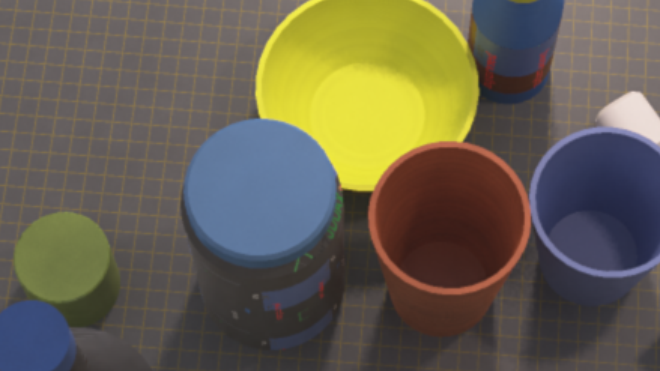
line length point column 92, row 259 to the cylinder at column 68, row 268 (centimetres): 1.3
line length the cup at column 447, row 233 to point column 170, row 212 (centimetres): 15.0
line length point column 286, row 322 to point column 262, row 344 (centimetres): 4.0
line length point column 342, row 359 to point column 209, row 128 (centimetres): 15.0
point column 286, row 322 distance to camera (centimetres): 99.0
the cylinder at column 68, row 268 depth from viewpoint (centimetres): 100.7
